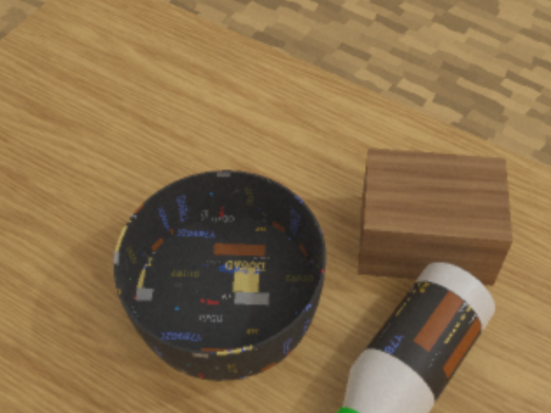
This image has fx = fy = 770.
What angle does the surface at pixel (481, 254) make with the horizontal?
90 deg.

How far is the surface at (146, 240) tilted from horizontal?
83 deg.

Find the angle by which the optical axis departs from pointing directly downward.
34 deg.

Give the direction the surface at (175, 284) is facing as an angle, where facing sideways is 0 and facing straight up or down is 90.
90 deg.

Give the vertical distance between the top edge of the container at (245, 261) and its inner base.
42mm.

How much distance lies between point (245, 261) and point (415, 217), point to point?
109mm.

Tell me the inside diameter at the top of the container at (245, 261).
114mm.

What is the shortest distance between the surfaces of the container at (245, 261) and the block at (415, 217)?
23mm.

